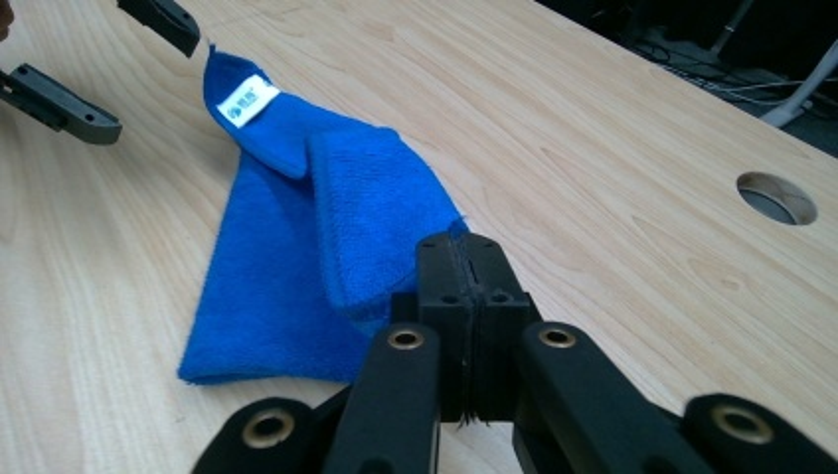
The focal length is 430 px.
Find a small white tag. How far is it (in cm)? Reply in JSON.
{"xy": [253, 93], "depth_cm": 24.9}
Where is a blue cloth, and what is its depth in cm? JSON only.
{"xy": [275, 301], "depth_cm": 20.0}
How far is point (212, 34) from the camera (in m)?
0.36
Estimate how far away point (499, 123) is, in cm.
31.2
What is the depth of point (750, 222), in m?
0.27
